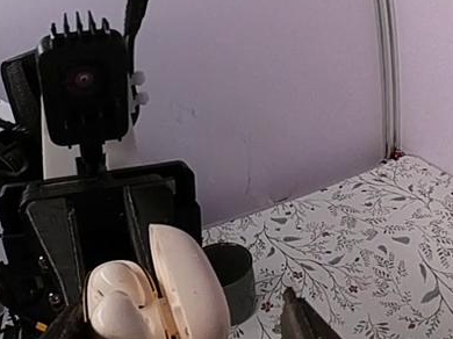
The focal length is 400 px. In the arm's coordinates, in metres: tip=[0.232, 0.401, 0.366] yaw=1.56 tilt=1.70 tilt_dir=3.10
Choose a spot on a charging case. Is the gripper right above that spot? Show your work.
Charging case: at (177, 300)
Where the gripper would land: (185, 320)
Error right in the picture: about -0.001 m
Error up in the picture: about 0.004 m
Picture right, in the arm's axes = (cos(yaw), sin(yaw)) = (cos(1.56), sin(1.56)) = (0.011, 1.000)
Picture up, in the arm's axes = (-sin(yaw), cos(yaw)) = (-1.000, 0.011)
Move = error right * picture right + error up * picture up = -0.001 * (0.011, 1.000) + 0.004 * (-1.000, 0.011) = (-0.004, -0.001) m
Target = tip + move = (0.232, 0.401) + (-0.004, -0.001) = (0.228, 0.400) m
Distance to move = sqrt((-0.004)^2 + (-0.001)^2) = 0.004 m
Lined up (within 0.02 m)? 0.004 < 0.02, so yes
